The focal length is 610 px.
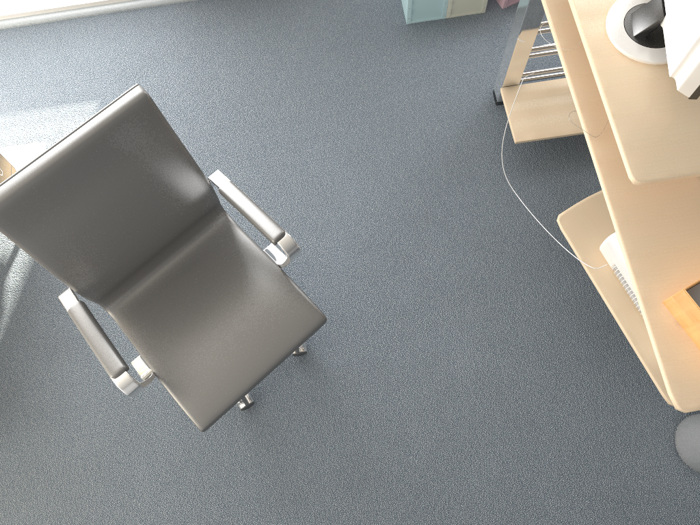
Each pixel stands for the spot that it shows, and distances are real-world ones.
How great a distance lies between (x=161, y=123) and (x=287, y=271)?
3.21ft

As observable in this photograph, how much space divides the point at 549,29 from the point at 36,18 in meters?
2.34

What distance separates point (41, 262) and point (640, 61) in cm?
167

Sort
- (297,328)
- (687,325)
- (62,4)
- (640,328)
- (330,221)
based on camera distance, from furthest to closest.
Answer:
(62,4) → (330,221) → (640,328) → (297,328) → (687,325)

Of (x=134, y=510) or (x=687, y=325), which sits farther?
(x=134, y=510)

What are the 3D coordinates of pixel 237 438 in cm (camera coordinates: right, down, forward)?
(-41, 65, 222)

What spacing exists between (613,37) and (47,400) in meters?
2.28

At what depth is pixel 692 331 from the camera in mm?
1523

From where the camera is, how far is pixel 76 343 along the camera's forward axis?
7.77ft

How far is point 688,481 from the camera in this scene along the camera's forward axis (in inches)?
82.9

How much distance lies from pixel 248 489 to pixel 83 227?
44.1 inches

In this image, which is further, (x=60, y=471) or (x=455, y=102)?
(x=455, y=102)

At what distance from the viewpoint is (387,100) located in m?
2.68

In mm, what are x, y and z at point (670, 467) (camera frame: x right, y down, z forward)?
(1122, 720, 2124)

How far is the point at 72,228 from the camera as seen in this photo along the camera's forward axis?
156 cm

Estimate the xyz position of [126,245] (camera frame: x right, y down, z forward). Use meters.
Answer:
(-0.62, -0.05, 1.70)

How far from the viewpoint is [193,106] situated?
2.72 metres

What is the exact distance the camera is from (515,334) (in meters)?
2.31

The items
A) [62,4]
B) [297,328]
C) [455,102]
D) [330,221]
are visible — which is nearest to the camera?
[297,328]

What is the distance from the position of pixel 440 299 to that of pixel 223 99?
1319 millimetres

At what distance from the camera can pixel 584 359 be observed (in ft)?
7.42

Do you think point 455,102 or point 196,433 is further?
point 455,102

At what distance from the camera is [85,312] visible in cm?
163
